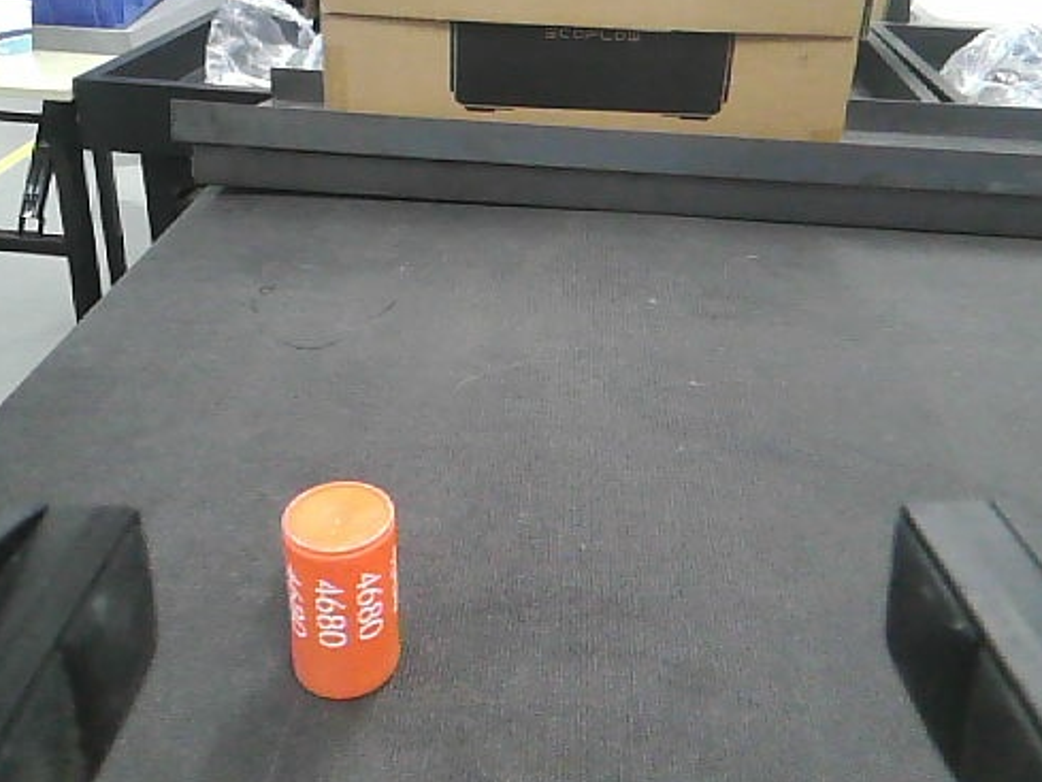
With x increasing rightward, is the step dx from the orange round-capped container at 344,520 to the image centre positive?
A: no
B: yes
B
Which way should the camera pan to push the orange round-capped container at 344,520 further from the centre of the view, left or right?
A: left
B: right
B
